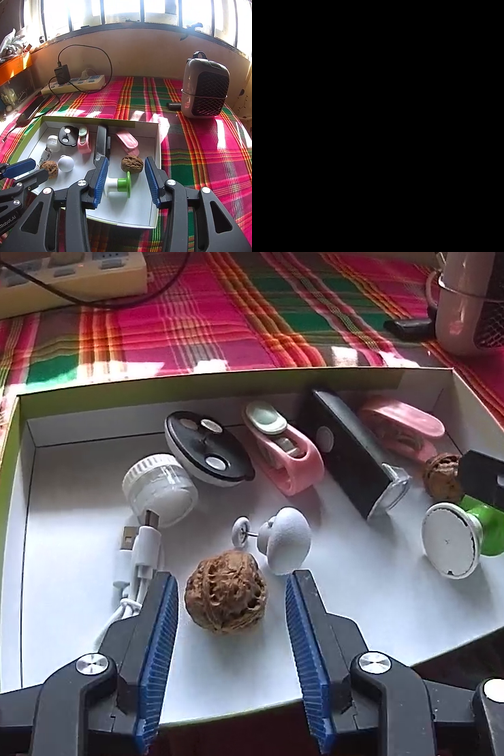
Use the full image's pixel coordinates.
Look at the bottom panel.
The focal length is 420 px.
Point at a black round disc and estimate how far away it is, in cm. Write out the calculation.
Location: (207, 447)
Edges: (171, 413), (240, 482)
Size in the image = sqrt((240 - 171)^2 + (482 - 413)^2) = 98 px
Real size: about 4.5 cm
Distance from the camera = focal length * real size / size in the image = 420 * 4.5 / 98 = 19.3 cm
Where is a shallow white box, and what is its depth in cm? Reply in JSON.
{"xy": [67, 423], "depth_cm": 19.4}
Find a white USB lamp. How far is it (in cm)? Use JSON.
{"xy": [159, 488], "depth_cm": 16.1}
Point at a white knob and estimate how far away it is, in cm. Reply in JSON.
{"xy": [285, 535], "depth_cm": 15.2}
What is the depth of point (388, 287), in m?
0.40
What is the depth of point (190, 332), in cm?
29.0
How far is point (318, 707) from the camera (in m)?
0.07
